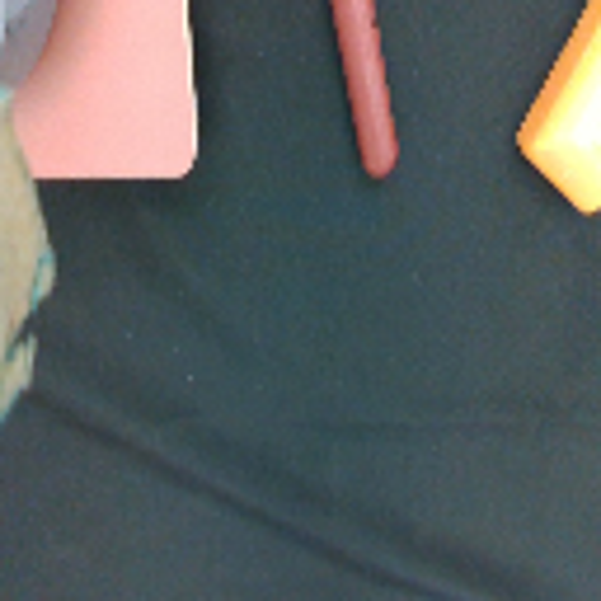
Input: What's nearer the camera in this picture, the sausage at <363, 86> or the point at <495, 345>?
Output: The sausage at <363, 86> is nearer.
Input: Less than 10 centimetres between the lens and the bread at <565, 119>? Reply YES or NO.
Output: NO
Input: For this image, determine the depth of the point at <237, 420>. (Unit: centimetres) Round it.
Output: Looks like 36 centimetres.
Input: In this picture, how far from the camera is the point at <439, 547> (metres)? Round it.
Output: Close to 0.39 metres.
